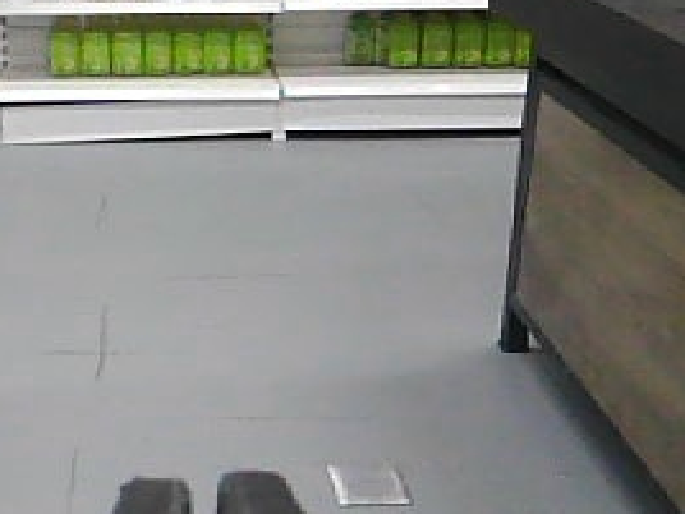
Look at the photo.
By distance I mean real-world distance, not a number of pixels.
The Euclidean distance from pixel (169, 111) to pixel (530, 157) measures 5.8 feet.
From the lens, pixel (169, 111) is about 12.6 feet away.
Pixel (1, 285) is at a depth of 9.0 feet.
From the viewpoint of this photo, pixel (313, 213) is 10.8 feet away.
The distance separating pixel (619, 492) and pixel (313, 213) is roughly 4.7 feet.
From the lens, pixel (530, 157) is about 7.6 feet away.
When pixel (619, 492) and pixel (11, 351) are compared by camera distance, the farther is pixel (11, 351).
